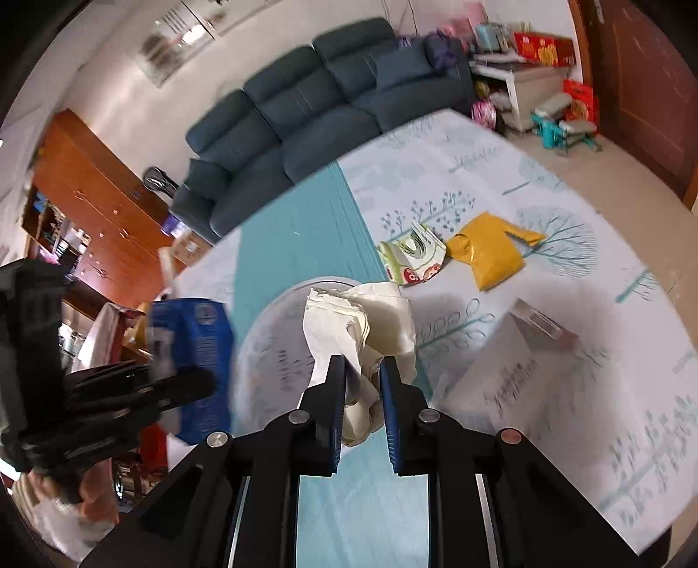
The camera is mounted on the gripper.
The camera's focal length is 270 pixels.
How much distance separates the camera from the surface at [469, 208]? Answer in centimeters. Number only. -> 26.6
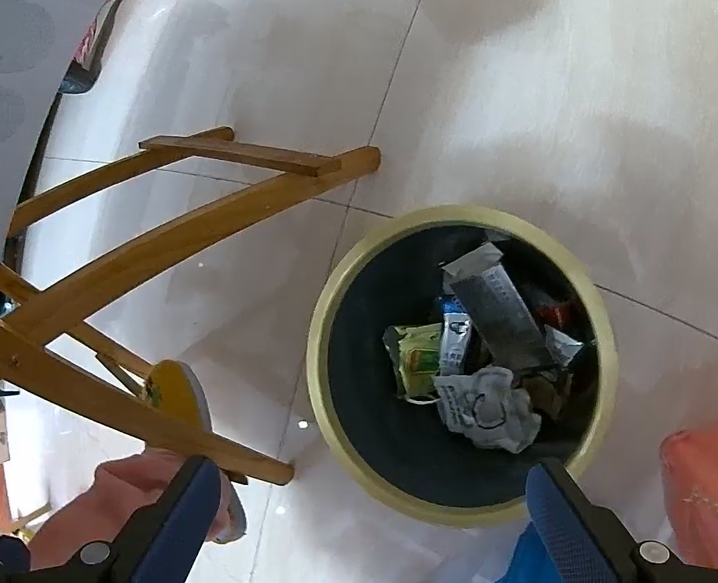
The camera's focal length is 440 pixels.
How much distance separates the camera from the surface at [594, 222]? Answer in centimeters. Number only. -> 48.9
